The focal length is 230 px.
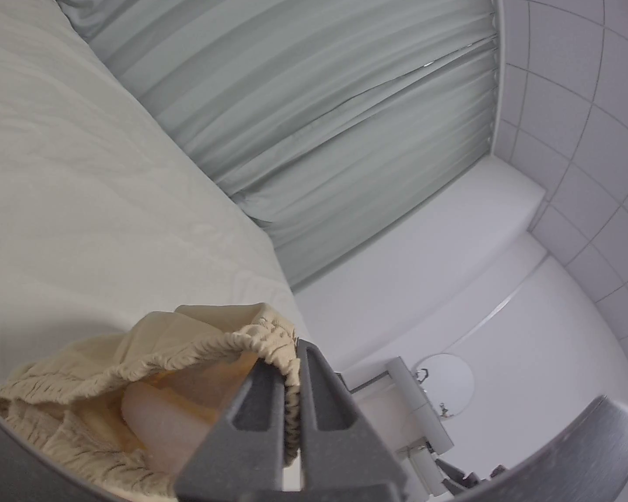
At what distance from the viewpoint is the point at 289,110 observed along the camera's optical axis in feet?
3.54

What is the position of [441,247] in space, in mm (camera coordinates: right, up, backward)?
(1208, 13, -2031)

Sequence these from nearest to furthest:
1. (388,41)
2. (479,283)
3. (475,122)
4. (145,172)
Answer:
(145,172) → (388,41) → (475,122) → (479,283)

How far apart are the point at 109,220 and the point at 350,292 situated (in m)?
1.97

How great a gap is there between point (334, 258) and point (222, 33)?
1893 mm

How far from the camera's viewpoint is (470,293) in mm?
2274

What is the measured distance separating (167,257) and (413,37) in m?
1.71

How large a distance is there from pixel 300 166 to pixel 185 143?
698mm

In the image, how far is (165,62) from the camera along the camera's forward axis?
65.0 cm

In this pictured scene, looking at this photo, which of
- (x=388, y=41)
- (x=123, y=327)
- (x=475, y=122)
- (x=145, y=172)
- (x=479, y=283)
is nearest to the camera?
(x=123, y=327)

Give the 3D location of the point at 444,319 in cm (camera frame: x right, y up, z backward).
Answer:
(140.5, -75.3, -226.8)

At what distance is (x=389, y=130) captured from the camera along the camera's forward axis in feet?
4.60

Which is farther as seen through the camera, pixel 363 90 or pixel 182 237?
pixel 363 90

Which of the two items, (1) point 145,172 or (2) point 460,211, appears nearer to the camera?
(1) point 145,172

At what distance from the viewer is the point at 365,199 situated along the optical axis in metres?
1.79

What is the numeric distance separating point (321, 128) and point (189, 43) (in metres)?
0.81

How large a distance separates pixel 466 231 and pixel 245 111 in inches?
85.24

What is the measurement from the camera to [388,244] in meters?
2.18

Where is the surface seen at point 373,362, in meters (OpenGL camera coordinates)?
(0.647, -1.187, -2.288)

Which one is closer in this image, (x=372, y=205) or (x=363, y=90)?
(x=363, y=90)

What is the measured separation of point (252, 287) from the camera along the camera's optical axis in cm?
86.1

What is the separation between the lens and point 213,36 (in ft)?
2.17

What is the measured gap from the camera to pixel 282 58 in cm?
85.5
